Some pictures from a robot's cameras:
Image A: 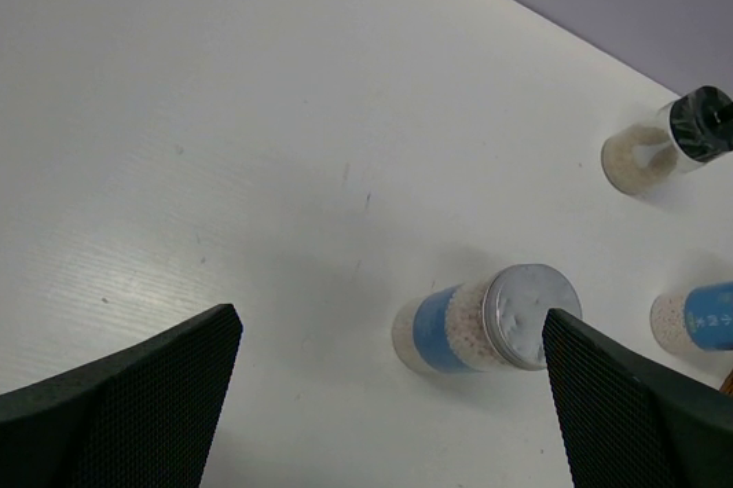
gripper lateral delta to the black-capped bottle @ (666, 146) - right 22 cm
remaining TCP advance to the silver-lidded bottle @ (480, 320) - 8 cm
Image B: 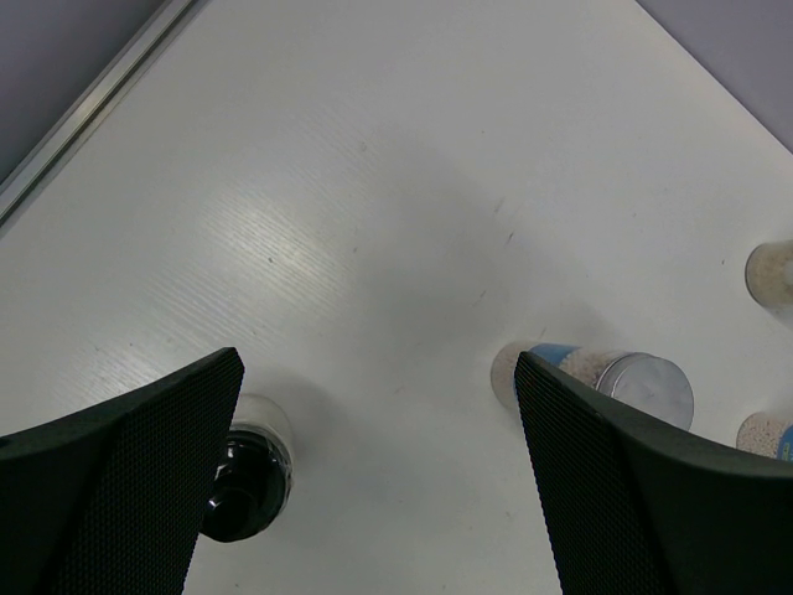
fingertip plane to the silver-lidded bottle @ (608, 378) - 6 cm
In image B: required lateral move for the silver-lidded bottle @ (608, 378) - right
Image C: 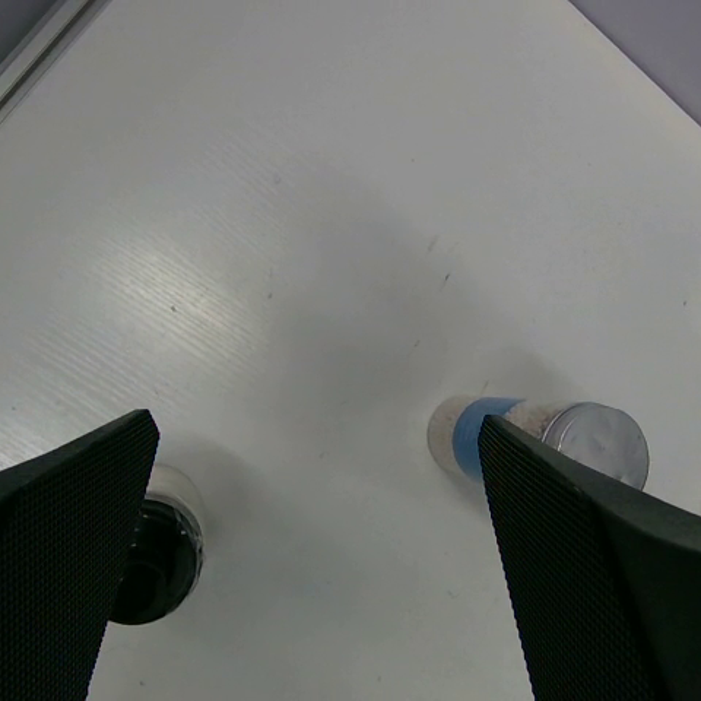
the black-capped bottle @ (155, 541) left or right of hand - left
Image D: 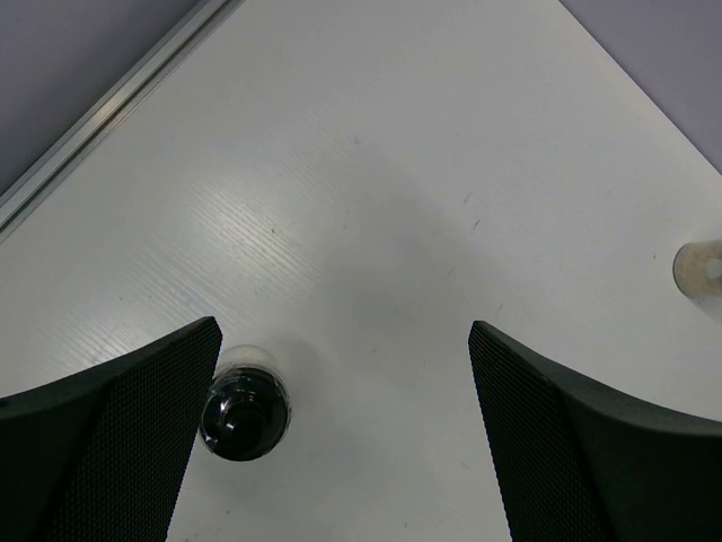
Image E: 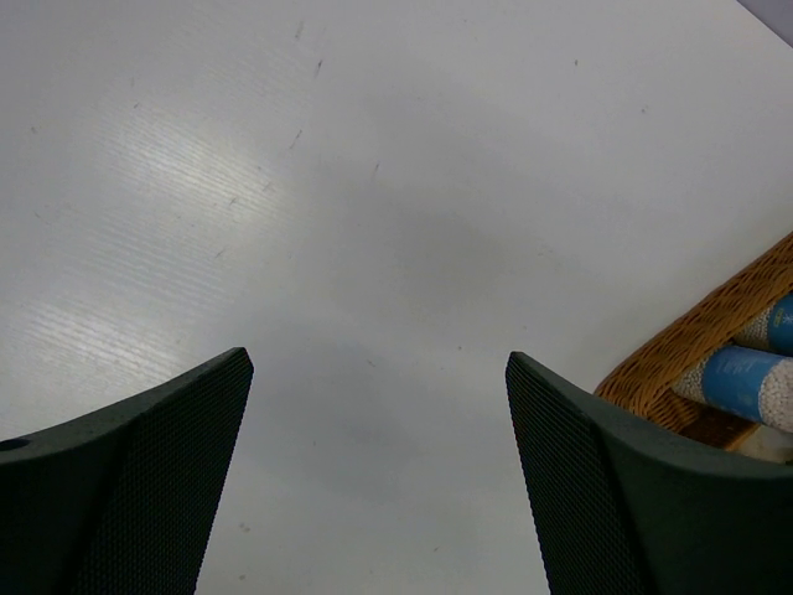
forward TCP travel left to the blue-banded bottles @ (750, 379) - 12 cm
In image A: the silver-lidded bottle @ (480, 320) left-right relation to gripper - right
